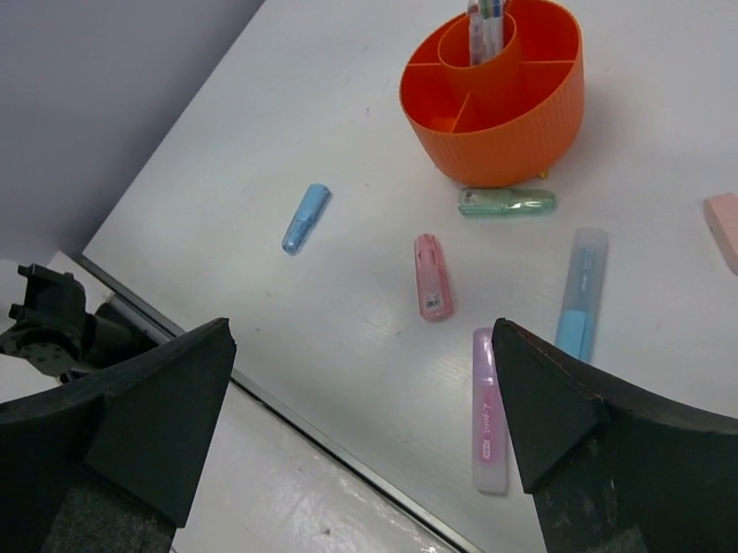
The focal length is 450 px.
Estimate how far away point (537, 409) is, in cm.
10.6
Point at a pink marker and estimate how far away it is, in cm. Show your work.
Pixel: (432, 277)
Opposite edges: (417, 280), (446, 275)
Apparent size = sqrt((446 - 417)^2 + (280 - 275)^2) = 29 px
Real size ≈ 2.7 cm
Depth = focal length * real size / apparent size = 450 * 2.7 / 29 = 41.9 cm
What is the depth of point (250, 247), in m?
0.532
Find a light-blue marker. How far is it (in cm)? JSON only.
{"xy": [581, 294], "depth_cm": 33.8}
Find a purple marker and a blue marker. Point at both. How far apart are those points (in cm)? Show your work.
Purple marker: pixel (489, 410), depth ≈ 33.0 cm
Blue marker: pixel (307, 218), depth ≈ 49.7 cm
Difference across the image ≈ 22.6 cm
Depth difference = 49.7 - 33.0 = 16.7 cm
Distance = sqrt(difference across the image^2 + depth difference^2) = sqrt(22.6^2 + 16.7^2) = 28.1 cm
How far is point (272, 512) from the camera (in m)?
0.377
